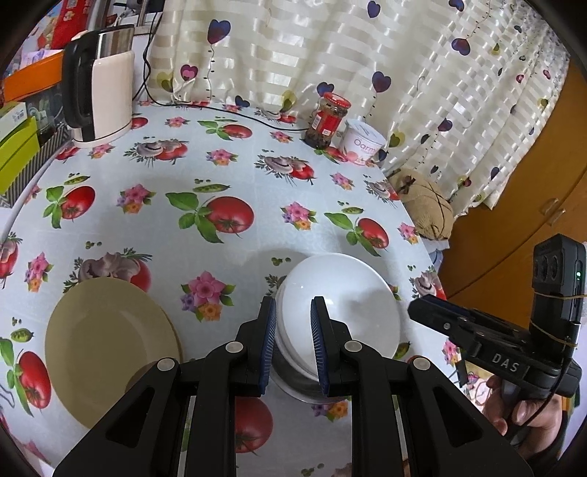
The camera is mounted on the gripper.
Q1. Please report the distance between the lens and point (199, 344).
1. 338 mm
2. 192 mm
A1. 2. 192 mm

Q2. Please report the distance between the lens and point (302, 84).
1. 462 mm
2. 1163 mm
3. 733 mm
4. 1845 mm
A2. 1. 462 mm

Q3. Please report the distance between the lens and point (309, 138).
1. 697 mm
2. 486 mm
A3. 2. 486 mm

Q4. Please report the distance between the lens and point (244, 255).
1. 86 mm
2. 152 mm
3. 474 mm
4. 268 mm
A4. 4. 268 mm

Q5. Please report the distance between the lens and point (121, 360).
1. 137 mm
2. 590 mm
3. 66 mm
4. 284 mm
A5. 1. 137 mm

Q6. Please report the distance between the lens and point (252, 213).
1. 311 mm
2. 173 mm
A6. 1. 311 mm

